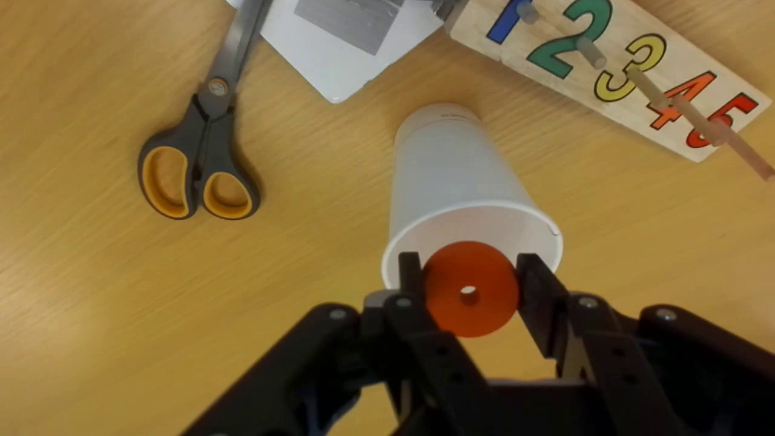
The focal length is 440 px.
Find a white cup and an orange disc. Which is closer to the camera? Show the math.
White cup: pixel (448, 163), depth ≈ 21.1 cm
Orange disc: pixel (471, 320), depth ≈ 16.9 cm
Depths: 16.9 < 21.1
Answer: orange disc
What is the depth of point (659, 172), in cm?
32.9
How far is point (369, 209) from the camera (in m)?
0.338
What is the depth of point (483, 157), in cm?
21.9
